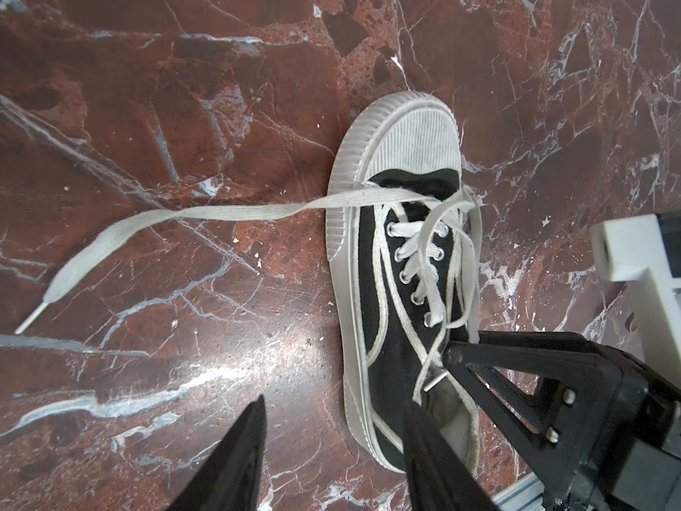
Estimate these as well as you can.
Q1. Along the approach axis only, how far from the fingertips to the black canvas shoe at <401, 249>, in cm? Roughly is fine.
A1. 10 cm ahead.

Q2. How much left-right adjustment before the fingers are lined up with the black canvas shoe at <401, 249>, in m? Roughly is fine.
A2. Around 0.04 m right.

